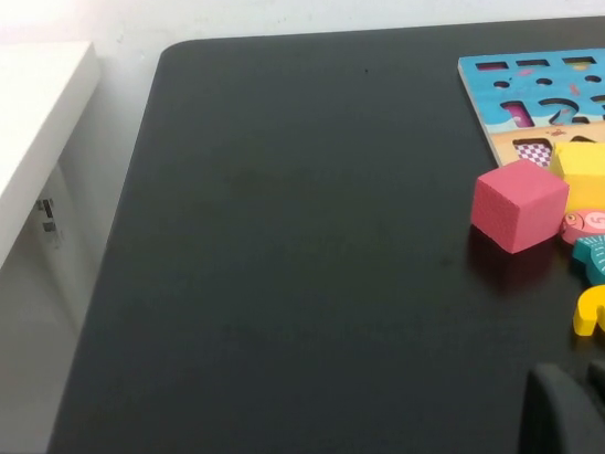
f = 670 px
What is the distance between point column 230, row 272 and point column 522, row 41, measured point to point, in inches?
About 15.3 in apart.
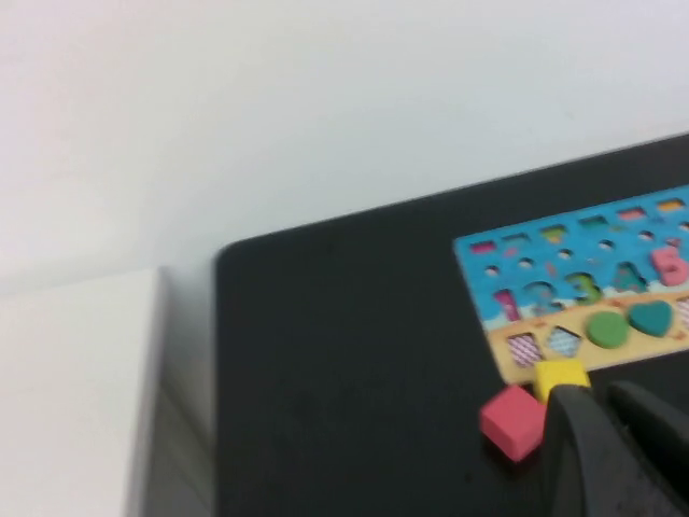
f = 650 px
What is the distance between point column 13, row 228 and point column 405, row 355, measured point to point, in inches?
About 17.2 in apart.
